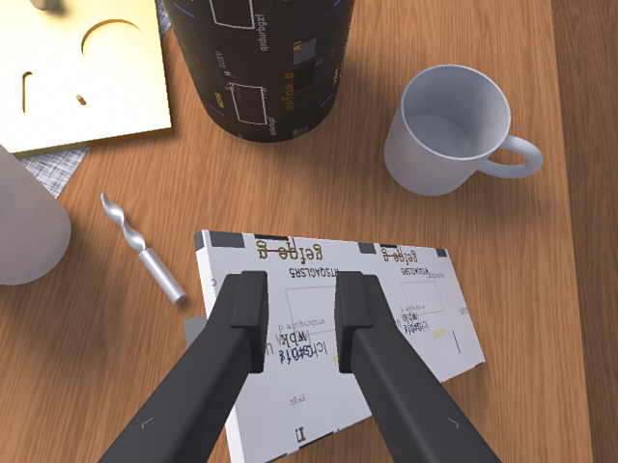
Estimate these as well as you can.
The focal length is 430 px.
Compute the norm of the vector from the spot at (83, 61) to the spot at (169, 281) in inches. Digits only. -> 8.2
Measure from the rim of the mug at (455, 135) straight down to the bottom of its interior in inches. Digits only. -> 2.3
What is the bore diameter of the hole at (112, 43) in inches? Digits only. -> 2.1
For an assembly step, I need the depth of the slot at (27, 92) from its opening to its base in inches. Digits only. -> 0.2
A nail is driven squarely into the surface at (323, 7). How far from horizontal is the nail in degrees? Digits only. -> 0
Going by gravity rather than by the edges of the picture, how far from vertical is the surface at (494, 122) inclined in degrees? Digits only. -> 0
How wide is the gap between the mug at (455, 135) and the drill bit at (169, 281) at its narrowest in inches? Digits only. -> 7.3
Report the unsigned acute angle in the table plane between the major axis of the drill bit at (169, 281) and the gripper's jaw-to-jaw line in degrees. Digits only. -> 50
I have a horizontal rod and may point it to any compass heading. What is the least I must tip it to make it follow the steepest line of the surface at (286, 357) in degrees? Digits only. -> 45
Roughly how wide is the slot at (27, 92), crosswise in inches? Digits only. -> 0.3
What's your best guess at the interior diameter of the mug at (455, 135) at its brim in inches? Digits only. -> 2.9
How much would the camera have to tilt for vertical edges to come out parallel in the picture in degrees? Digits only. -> 72
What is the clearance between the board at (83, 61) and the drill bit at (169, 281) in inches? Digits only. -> 1.9
